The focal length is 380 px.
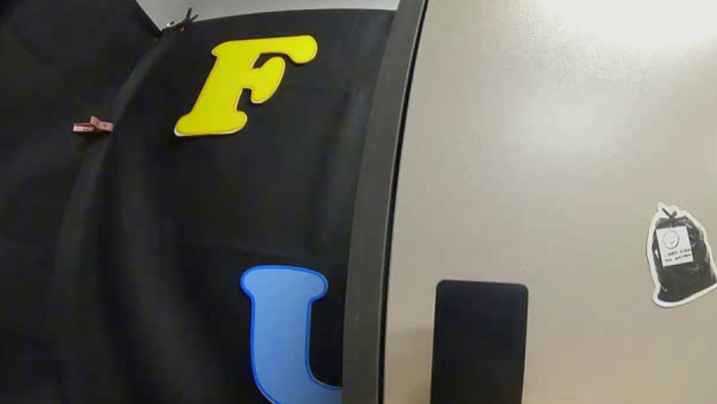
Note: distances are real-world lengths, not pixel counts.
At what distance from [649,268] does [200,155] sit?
747mm

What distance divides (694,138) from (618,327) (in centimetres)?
11.6

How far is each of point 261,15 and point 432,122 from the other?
0.91 metres

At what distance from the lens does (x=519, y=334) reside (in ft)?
0.30

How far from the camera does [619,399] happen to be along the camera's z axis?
103mm

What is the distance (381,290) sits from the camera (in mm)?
145

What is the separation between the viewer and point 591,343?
11.6 cm

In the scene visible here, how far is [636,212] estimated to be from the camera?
0.13 metres

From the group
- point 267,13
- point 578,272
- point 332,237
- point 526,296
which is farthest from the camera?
point 267,13

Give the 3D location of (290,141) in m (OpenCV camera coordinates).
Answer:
(-0.129, -0.129, 0.686)

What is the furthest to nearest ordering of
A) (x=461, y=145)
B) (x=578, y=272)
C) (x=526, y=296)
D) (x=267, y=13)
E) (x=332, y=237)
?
(x=267, y=13) > (x=332, y=237) > (x=461, y=145) > (x=578, y=272) > (x=526, y=296)

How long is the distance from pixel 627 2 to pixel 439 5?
12.4cm

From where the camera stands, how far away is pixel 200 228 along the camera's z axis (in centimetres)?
65.2

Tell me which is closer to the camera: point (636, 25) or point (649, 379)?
point (649, 379)

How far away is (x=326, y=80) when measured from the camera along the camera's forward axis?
730 millimetres

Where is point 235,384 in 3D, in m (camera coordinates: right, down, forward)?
(-0.234, 0.332, 0.556)

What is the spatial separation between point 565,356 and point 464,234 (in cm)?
6.9

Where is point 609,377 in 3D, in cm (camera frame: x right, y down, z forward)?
(9.7, 7.7, 10.8)

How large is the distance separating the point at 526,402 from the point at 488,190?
0.10 metres

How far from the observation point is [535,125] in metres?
0.15

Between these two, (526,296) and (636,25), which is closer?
(526,296)

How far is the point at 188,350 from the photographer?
0.58 metres

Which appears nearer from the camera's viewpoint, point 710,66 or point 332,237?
point 710,66
